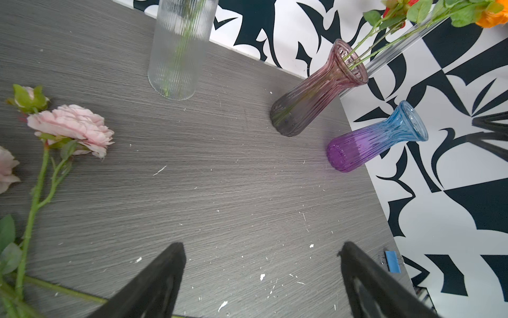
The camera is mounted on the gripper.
To line up with the pink bloom seen at (x=74, y=126), the gripper must shift left.
Measured along the approach axis, the fingertips are short of the pink bloom seen at (x=74, y=126) by 136 mm.
